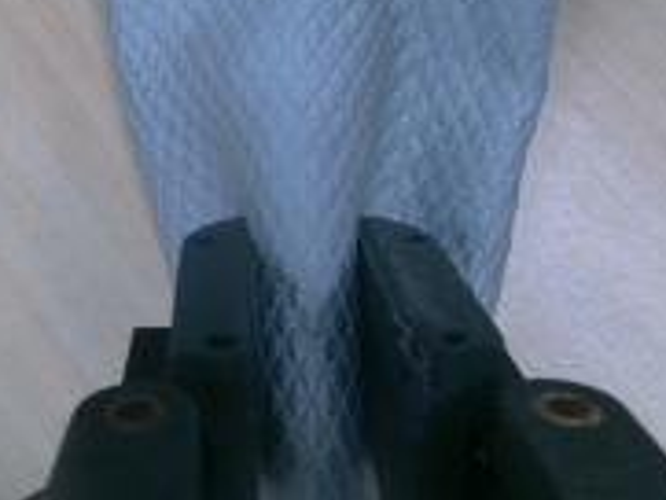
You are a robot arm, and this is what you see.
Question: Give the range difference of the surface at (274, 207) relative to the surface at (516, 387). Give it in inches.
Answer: 0.9 inches

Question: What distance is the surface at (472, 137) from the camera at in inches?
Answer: 4.0 inches

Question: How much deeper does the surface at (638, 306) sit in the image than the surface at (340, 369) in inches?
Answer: 1.0 inches

